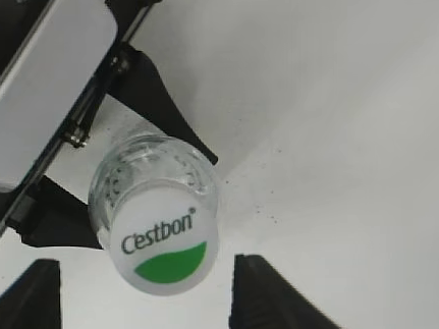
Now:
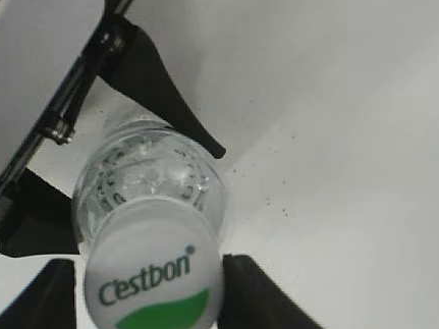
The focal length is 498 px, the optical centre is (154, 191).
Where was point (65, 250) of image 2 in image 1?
[79, 243]
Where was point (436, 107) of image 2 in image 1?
[405, 123]
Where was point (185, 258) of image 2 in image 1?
[188, 216]
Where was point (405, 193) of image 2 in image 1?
[381, 199]
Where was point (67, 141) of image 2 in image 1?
[83, 145]
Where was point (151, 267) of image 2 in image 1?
[162, 223]
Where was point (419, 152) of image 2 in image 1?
[391, 163]
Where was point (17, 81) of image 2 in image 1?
[53, 84]
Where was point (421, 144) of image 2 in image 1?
[393, 155]
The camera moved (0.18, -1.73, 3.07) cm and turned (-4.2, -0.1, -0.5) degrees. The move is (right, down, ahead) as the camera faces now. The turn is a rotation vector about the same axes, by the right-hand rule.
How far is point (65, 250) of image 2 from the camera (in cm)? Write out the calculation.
Same point in image 1: (79, 243)
Lens distortion: small
Corrected for the turn = (79, 243) rotated by (4.2, 0.1, 0.5) degrees = (80, 206)
Parallax in y = 206 - 250 = -44 px
Pixels from centre = 206 - 191 = 15 px
Depth = (focal length × move down - pixels from centre × move ahead) / parallax = (498 × (-1.73) - 15 × 3.07) / (-44) = (-861.54 - 46.05) / (-44) = -907.59 / (-44) = 20.6 cm
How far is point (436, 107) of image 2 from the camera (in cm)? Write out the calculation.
Same point in image 1: (405, 123)
Lens distortion: small
Corrected for the turn = (405, 123) rotated by (4.2, 0.1, 0.5) degrees = (410, 88)
Parallax in x = 410 - 436 = -26 px
Pixels from centre = 410 - 154 = 256 px
Depth = (focal length × move right - pixels from centre × move ahead) / parallax = (498 × 0.18 - 256 × 3.07) / (-26) = (89.64 - 785.92) / (-26) = -696.28 / (-26) = 26.8 cm
